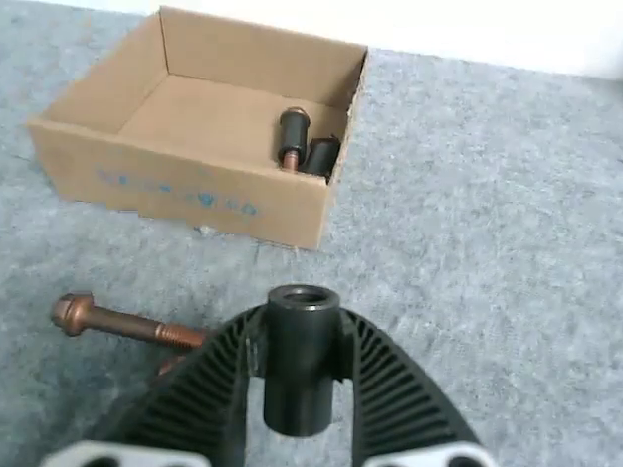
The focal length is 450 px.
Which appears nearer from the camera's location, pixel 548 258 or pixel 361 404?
pixel 361 404

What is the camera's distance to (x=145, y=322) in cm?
20.1

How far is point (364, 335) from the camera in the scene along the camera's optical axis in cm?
10.9

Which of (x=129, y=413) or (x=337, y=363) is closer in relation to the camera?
(x=129, y=413)

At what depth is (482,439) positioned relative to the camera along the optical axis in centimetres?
18.5

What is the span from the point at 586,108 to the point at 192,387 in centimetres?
41.0

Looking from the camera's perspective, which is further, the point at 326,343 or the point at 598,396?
the point at 598,396

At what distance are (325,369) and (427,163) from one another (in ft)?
0.749

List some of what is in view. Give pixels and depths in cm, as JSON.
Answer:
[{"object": "bolts", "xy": [125, 322], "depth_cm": 20.1}, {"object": "upright black sleeve", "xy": [297, 384], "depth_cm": 10.8}]

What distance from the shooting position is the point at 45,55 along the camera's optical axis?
36.1 cm

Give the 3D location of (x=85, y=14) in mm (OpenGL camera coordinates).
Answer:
(-205, 199, -414)

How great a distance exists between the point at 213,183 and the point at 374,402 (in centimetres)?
15.9

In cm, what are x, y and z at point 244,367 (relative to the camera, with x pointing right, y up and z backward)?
(-1.5, -2.9, -9.8)

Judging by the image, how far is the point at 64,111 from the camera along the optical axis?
24.3 centimetres

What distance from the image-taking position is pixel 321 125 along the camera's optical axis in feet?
1.065

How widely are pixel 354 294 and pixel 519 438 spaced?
3.76 inches

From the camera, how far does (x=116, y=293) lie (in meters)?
0.219

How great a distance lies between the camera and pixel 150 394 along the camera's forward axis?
83 mm
